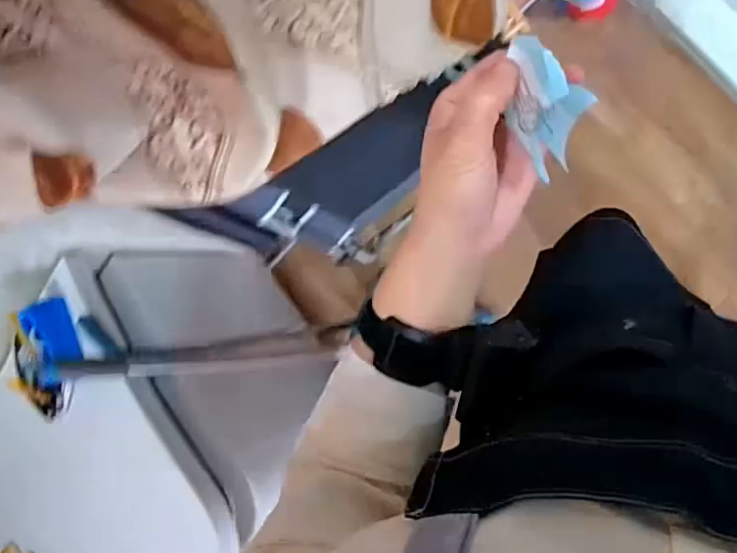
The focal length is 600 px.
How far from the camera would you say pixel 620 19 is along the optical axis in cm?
117.6

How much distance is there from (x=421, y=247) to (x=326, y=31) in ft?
1.702

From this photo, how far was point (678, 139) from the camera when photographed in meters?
1.127

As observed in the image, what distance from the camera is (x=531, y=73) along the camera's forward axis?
25.9 centimetres

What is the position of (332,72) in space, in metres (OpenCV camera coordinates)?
(-0.057, -0.275, 0.799)

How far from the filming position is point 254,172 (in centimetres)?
80.1

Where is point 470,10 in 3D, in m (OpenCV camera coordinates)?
(0.132, -0.371, 0.777)

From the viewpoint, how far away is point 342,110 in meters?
0.851

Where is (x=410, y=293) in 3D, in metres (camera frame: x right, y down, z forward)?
(0.024, 0.009, 0.340)

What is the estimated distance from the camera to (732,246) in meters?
1.100

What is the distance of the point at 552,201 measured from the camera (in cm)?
134.8

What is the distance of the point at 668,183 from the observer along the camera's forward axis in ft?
3.827

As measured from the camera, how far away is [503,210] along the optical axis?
1.059 ft
